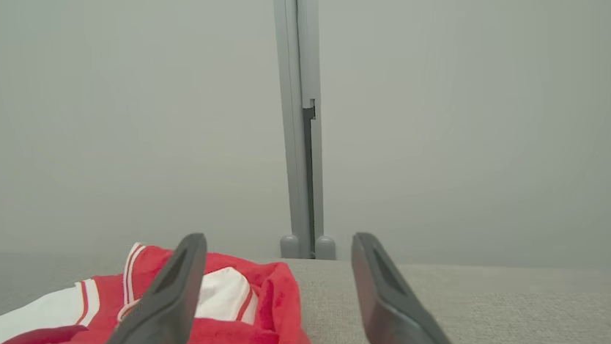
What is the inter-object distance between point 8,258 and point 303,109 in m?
0.488

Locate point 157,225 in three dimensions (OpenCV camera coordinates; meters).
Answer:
(-0.318, 0.114, 0.746)

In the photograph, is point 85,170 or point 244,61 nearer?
point 244,61

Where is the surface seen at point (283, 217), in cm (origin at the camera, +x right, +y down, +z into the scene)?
(-4.4, 8.9, 70.4)

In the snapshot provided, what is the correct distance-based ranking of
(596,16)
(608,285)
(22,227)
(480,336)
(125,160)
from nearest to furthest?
(480,336) → (608,285) → (596,16) → (125,160) → (22,227)

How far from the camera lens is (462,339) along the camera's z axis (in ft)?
0.836

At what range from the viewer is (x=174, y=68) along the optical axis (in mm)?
642

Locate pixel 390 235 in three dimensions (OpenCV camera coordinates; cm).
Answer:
(15.7, 11.8, 67.8)

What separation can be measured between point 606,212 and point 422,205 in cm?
28.5

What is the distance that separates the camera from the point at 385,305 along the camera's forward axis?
0.256 ft

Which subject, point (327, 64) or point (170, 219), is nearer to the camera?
point (327, 64)

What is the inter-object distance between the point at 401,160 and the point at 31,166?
76.8 cm

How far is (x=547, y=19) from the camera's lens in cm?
55.0

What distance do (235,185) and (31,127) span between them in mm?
451

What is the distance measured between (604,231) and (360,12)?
534mm

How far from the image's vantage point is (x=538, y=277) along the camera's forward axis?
1.130ft

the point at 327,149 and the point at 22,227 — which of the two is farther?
the point at 22,227

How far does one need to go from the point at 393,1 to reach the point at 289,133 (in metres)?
0.253

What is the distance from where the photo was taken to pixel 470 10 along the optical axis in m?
0.560

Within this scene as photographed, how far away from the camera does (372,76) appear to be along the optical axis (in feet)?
1.982

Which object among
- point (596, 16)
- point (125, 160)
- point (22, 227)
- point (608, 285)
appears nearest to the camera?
point (608, 285)

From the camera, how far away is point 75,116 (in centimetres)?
69.3

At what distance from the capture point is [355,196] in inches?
26.27
